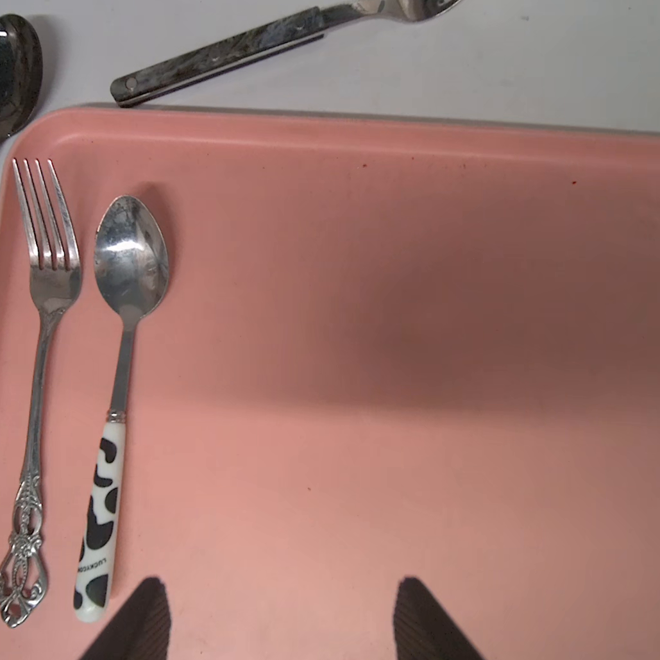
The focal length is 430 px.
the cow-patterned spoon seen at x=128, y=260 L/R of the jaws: Left.
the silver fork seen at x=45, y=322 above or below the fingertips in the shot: Above.
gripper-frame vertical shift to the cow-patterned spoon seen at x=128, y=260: Up: 1.3 in.
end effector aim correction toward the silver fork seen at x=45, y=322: Left: 4.7 in; up: 0.2 in.
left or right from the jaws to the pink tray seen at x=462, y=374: Right.
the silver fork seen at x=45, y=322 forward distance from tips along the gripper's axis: 5.5 in.
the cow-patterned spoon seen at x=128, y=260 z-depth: 8.2 in.
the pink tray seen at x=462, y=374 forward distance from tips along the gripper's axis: 4.7 in.
